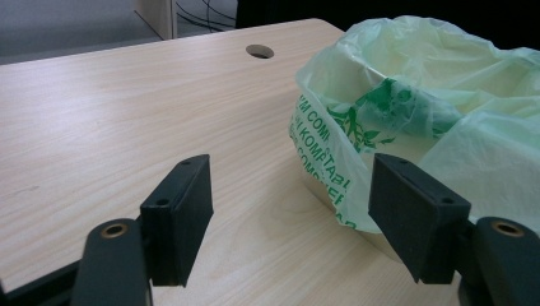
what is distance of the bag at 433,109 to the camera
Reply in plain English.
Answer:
In this image, the depth of the bag at 433,109 is roughly 15.8 cm.
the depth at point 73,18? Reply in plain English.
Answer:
The distance from the camera to point 73,18 is 172.7 cm.
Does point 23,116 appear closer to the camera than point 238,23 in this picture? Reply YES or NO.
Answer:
YES
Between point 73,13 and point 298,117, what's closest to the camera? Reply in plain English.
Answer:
Checking point 73,13 against point 298,117, the one with less depth is point 298,117.
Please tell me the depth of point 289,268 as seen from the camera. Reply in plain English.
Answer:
The picture puts point 289,268 at a depth of 22.8 cm.
